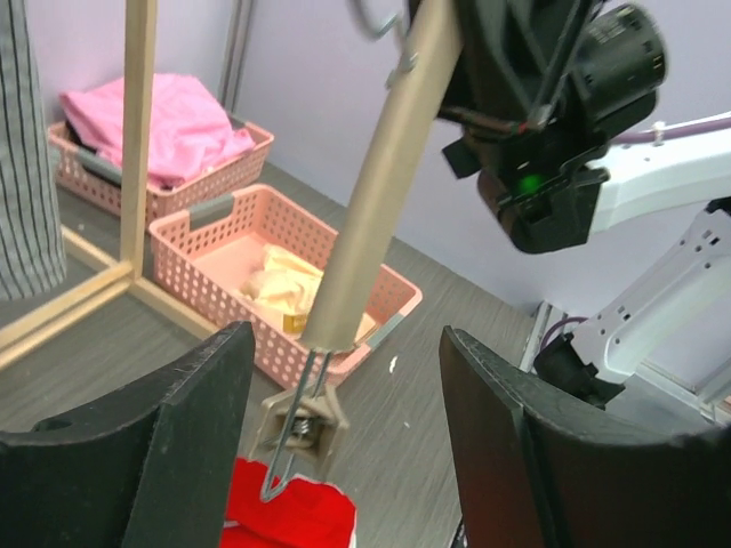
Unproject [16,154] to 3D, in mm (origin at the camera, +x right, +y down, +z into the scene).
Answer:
(-176, -60, 242)

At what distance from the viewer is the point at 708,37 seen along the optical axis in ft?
2.087

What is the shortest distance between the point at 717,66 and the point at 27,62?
76.0cm

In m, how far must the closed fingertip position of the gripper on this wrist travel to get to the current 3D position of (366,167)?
0.054

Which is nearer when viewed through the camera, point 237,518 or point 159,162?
point 237,518

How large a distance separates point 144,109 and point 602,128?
15.41 inches

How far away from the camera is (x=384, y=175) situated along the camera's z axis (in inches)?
6.11

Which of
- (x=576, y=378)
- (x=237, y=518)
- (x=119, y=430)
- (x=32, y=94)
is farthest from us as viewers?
(x=576, y=378)

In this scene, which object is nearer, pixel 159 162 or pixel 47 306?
pixel 47 306

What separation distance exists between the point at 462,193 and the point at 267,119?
41.5 centimetres

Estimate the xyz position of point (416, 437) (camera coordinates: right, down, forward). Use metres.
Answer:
(0.059, 0.191, 0.576)

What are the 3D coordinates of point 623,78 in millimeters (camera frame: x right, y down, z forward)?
(151, -115, 292)

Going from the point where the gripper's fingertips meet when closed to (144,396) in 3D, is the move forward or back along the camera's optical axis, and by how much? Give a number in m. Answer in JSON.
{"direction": "back", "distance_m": 0.063}

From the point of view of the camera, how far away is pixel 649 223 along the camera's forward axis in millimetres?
764

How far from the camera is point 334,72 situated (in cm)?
87.9

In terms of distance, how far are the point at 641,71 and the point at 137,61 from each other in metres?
0.396

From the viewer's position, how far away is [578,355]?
1.797 feet

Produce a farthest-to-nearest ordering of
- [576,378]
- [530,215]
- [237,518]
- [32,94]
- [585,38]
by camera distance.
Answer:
[576,378] > [237,518] > [530,215] > [585,38] > [32,94]

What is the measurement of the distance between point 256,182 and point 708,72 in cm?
69.4

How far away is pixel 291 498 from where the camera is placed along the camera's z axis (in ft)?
1.417

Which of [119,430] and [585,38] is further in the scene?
[585,38]

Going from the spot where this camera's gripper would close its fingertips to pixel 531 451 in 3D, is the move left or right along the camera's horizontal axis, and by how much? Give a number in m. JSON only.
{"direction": "right", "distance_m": 0.031}

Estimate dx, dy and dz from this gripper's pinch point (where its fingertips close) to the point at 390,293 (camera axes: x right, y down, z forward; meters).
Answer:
(0.039, 0.008, 0.521)

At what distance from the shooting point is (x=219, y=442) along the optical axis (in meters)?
0.108

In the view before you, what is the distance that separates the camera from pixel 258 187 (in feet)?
2.354

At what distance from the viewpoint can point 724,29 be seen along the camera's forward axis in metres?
0.626

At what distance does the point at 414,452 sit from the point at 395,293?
206 millimetres
